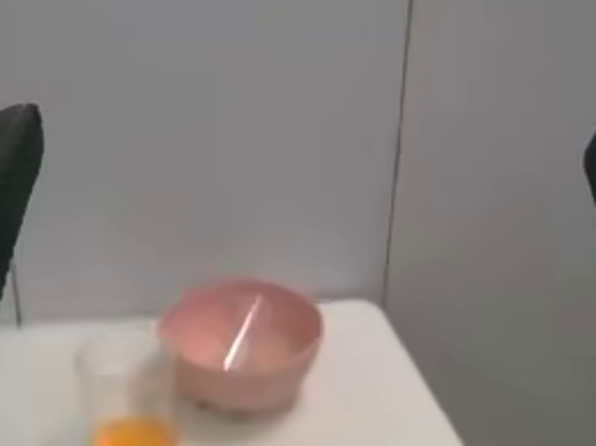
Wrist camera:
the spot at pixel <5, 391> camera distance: 679 millimetres.
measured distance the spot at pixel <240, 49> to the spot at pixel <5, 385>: 380 millimetres.
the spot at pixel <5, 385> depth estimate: 685 millimetres.
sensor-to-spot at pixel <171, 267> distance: 776 millimetres.
